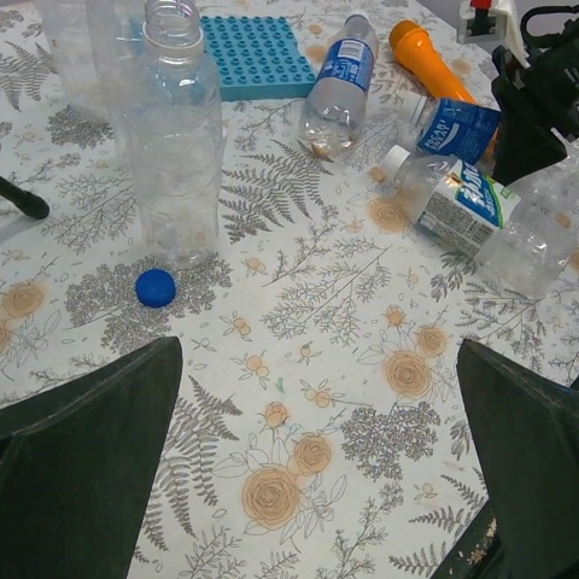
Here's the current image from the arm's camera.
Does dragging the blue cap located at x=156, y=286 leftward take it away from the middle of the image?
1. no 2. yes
2

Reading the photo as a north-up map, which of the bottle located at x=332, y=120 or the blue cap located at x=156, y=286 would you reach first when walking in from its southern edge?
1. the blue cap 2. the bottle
1

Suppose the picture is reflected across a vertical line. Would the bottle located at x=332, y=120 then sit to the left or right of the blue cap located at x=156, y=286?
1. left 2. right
1

